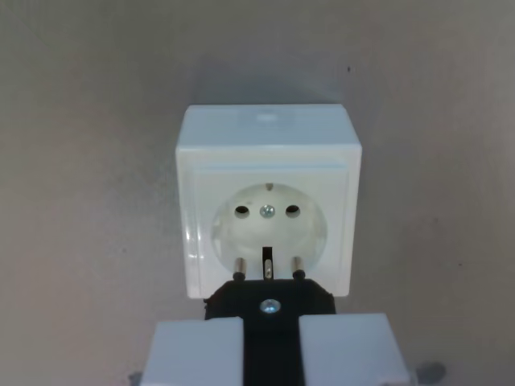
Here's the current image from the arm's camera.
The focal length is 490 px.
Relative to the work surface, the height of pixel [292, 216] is 3 centimeters.
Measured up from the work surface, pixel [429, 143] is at 0 centimeters.
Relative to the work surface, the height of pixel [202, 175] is 5 centimeters.
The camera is 19 centimeters above the work surface.
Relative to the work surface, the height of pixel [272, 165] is 5 centimeters.
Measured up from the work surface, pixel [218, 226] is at 5 centimeters.
